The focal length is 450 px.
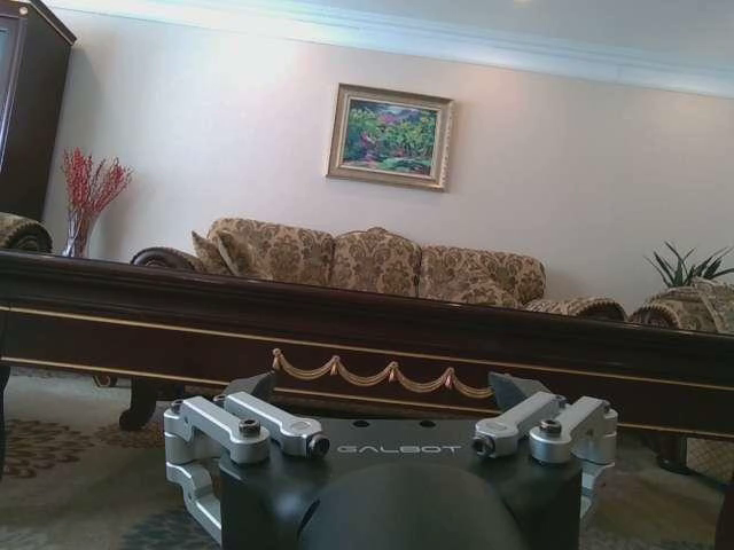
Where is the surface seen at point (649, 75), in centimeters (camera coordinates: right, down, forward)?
(201.8, -142.6, 312.1)

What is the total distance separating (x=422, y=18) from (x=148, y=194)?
2.169 meters

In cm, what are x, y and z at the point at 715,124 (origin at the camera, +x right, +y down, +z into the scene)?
(247.2, -107.8, 311.7)

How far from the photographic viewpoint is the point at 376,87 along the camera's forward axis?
3.017 meters

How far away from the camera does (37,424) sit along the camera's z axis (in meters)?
1.398

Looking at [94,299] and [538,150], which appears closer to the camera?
[94,299]

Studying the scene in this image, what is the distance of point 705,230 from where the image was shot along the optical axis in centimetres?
304.0

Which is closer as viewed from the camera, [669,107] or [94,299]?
[94,299]

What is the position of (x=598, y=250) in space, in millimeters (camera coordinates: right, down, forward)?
(1581, -185, 2994)

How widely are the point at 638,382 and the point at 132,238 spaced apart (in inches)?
113.39

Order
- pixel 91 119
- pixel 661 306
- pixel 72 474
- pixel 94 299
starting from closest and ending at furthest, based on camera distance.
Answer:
1. pixel 94 299
2. pixel 72 474
3. pixel 661 306
4. pixel 91 119

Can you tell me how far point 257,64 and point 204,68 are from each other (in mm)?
350

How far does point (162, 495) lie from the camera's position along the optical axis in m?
1.022

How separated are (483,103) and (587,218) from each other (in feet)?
3.443

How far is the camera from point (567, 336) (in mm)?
845

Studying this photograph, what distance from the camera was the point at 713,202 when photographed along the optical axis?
3063 millimetres

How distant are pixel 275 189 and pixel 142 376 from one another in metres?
2.261

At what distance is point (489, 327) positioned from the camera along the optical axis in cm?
83.7

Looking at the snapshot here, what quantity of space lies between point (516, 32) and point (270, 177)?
6.382 feet

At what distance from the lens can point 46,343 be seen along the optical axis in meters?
0.811

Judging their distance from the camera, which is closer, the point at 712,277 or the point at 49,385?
the point at 49,385

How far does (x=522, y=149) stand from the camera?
3035 millimetres

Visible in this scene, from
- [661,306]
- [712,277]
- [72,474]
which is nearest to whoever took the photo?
[72,474]
